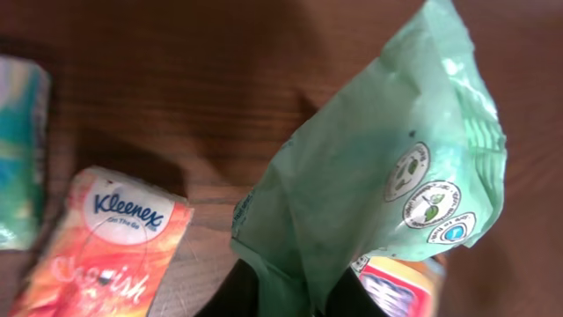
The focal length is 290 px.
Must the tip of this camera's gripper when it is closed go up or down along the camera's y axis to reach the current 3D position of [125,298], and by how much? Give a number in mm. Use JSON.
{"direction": "down", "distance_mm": 30}

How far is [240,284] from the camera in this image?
0.069 metres

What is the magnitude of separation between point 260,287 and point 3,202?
10.7 centimetres

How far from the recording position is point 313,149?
3.25 inches

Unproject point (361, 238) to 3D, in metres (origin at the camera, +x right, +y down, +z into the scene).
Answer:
(0.020, 0.021, 0.074)

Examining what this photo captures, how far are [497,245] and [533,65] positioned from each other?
24.0cm

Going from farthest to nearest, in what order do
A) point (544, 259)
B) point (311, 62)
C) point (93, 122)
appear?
1. point (544, 259)
2. point (311, 62)
3. point (93, 122)

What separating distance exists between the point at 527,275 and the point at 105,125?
536mm

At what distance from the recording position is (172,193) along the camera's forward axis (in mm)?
167

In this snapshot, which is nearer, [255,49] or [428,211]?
[428,211]

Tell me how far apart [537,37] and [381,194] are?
456 millimetres

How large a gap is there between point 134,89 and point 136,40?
1.04 inches

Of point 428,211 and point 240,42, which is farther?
point 240,42

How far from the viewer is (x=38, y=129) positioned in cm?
11.4

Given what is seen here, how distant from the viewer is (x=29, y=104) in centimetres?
11.1

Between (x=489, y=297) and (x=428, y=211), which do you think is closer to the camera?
(x=428, y=211)

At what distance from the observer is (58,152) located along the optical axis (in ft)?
0.457

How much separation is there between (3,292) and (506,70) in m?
0.479

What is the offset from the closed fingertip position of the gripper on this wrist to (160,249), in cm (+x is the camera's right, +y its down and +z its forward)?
(-5.9, 1.0, 4.2)

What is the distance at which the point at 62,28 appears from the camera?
0.137m

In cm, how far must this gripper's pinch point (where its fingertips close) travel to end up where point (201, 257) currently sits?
10.0

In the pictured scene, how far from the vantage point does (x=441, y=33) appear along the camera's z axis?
81 millimetres

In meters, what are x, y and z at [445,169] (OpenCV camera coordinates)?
(0.045, 0.003, 0.079)

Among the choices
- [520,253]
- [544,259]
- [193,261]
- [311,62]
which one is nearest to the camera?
[193,261]

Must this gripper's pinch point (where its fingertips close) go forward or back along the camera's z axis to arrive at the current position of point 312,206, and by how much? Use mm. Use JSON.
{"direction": "back", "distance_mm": 17}

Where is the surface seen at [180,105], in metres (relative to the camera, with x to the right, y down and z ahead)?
(-0.060, -0.031, 0.165)

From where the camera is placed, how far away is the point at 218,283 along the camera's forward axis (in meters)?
0.184
